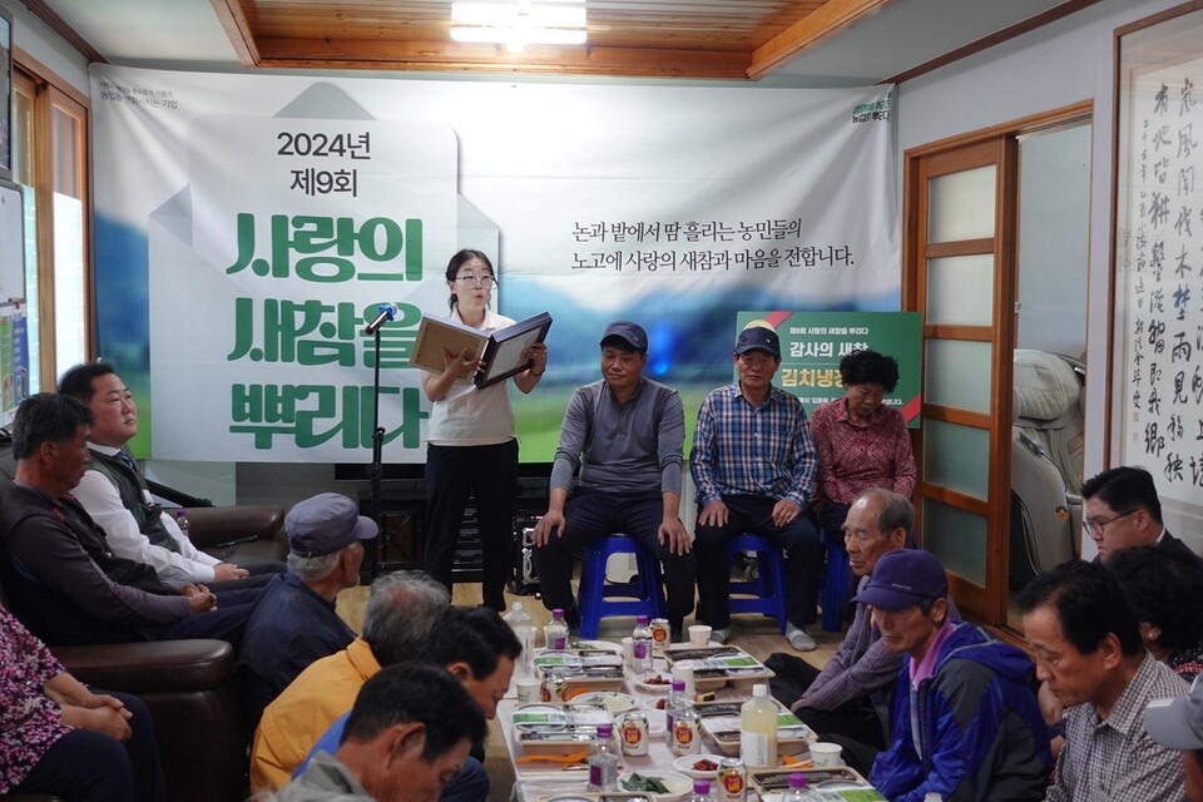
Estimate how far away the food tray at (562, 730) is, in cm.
356.6
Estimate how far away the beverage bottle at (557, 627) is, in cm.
430.8
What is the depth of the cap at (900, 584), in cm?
355.7
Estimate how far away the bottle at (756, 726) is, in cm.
335.9
